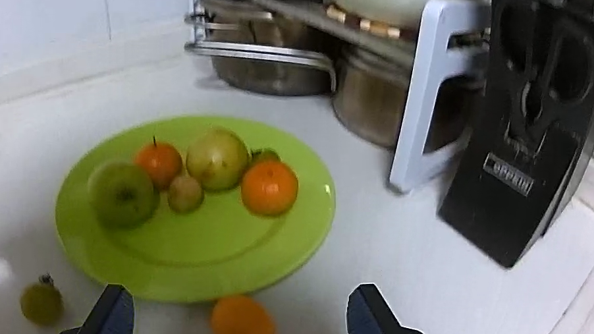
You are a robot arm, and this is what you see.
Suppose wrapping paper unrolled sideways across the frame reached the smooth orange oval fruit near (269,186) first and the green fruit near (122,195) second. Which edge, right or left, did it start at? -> Right
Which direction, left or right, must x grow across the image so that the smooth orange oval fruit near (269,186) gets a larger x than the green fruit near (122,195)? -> Right
